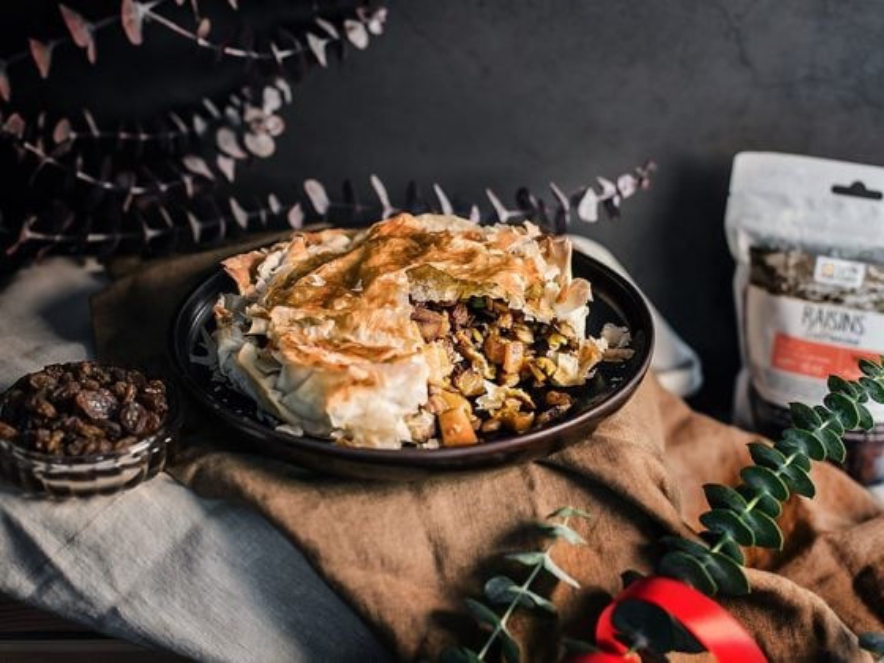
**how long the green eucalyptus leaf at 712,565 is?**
51mm.

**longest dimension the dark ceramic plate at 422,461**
That's around 238mm.

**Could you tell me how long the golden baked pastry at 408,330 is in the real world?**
About 231mm, I think.

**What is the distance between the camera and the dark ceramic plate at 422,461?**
861mm.

